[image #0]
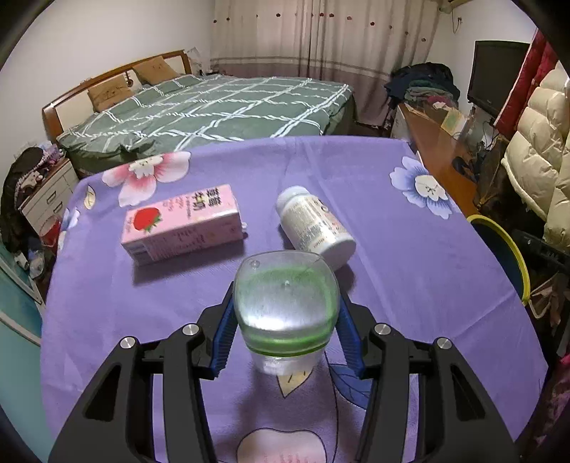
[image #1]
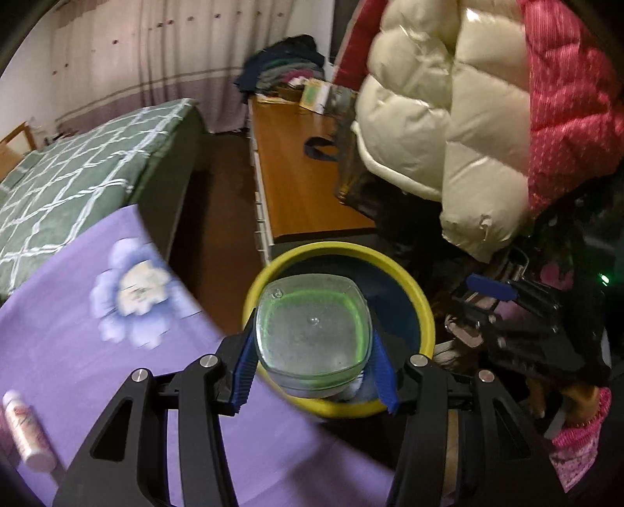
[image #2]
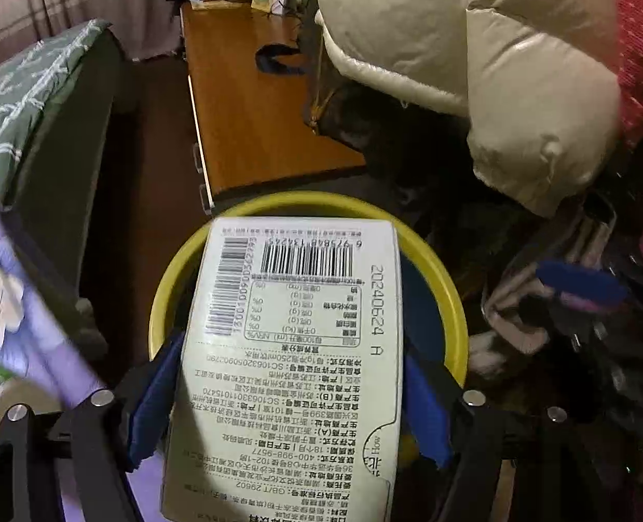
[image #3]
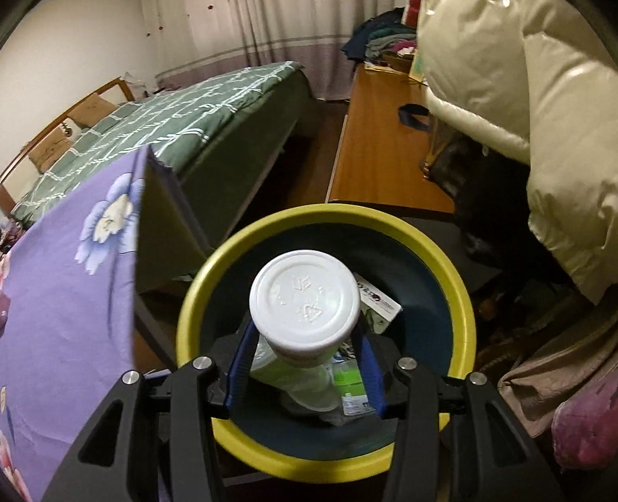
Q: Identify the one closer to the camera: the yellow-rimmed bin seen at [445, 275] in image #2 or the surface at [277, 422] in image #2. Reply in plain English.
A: The surface at [277, 422] in image #2 is the nearer one.
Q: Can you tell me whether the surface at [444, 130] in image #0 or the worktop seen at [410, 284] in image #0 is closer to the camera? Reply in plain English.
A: That's the worktop seen at [410, 284] in image #0.
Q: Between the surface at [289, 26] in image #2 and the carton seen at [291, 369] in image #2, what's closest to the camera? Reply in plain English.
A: The carton seen at [291, 369] in image #2 sits closer.
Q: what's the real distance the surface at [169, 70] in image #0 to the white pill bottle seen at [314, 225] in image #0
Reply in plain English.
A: 268.9 cm or so.
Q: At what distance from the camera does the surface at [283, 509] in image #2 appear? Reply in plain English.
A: That's 7.4 cm.
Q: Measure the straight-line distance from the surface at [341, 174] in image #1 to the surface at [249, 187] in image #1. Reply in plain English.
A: roughly 122.9 cm
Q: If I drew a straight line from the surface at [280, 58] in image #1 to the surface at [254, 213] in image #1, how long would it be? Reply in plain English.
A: About 136.9 cm apart.
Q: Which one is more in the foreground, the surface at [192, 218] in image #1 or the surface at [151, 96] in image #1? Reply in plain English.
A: The surface at [192, 218] in image #1 is closest.
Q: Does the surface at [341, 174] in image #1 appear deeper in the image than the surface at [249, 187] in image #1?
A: No.
